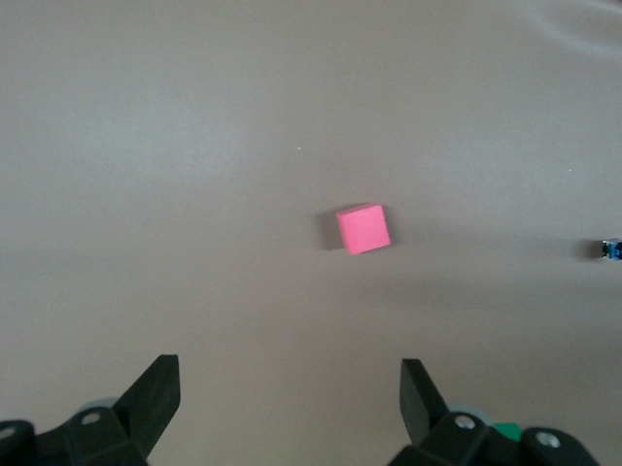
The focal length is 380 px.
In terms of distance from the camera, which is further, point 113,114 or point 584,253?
point 584,253

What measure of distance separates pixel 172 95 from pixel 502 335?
655 mm

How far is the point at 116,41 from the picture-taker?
21.20 inches

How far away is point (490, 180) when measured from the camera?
595 mm

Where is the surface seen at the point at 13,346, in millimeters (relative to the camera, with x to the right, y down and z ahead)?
(-481, 174, 597)

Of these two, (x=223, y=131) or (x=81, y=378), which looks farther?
(x=81, y=378)

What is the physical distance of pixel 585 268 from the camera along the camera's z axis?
24.61 inches

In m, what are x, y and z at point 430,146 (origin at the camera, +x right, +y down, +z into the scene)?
(0.180, -0.141, 0.582)

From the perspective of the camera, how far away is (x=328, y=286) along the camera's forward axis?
1.994 feet

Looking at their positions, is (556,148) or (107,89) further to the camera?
(556,148)

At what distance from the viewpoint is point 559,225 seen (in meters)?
0.61

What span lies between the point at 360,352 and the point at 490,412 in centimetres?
26.1

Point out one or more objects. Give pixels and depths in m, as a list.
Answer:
- single red cube (362, 229): 0.539 m

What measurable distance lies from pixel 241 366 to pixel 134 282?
0.718 ft

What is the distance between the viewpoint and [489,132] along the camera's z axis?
0.58 m

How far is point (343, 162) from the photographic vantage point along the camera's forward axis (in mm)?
580

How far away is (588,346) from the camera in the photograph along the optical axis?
2.120 feet

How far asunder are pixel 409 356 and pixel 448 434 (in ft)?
1.86
